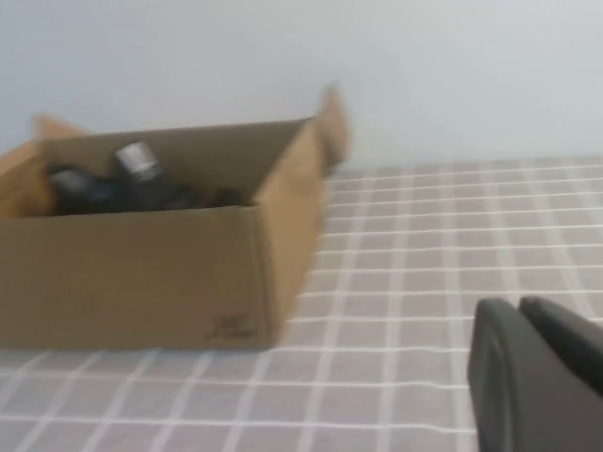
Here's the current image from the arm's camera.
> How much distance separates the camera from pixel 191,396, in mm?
roughly 407mm
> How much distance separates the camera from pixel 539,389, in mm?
roughly 77mm
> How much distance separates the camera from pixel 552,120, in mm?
roughly 703mm
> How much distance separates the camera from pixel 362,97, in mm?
roughly 730mm
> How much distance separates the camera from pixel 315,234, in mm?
roughly 562mm
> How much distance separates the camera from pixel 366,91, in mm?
roughly 725mm
